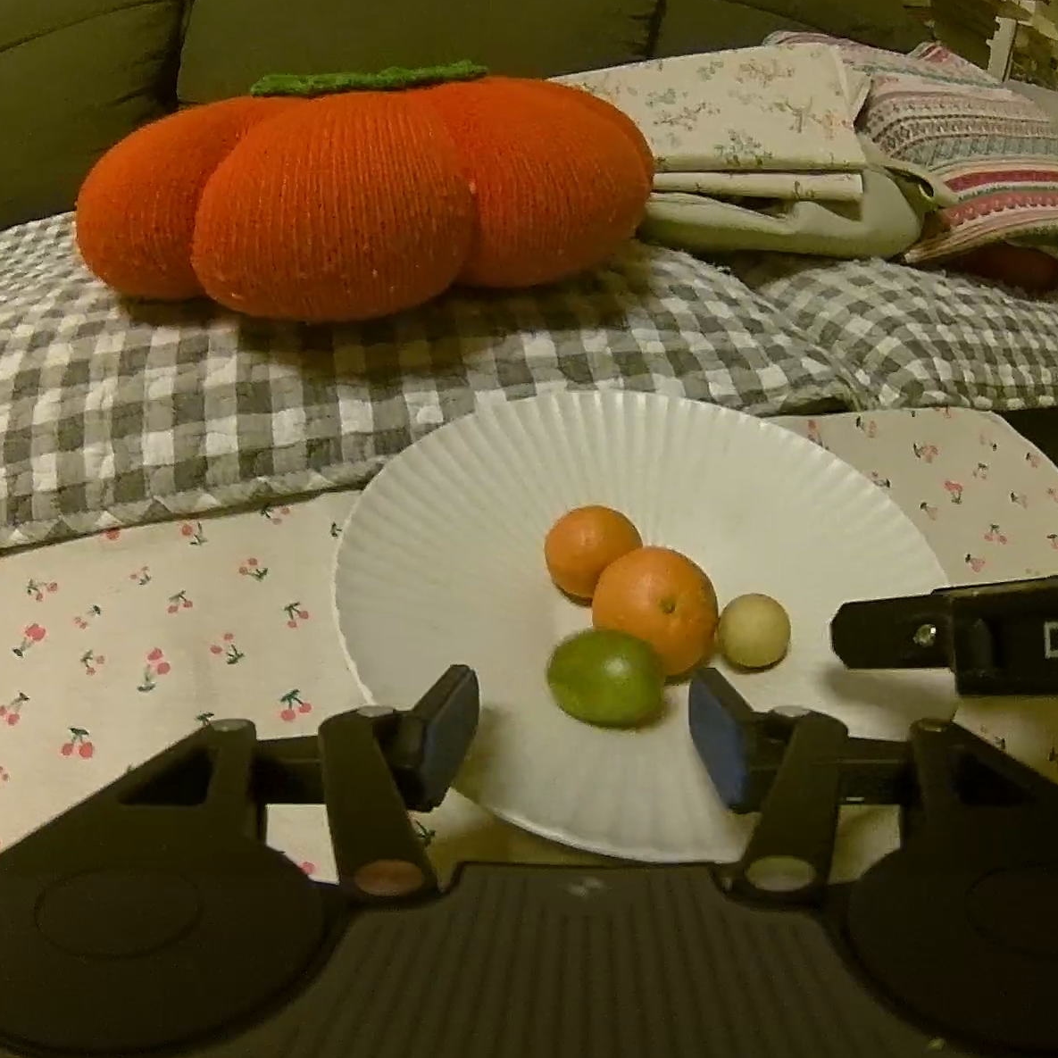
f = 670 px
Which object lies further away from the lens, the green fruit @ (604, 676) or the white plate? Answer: the white plate
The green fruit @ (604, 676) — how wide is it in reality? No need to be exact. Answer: 3 cm
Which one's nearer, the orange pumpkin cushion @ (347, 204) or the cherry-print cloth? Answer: the cherry-print cloth
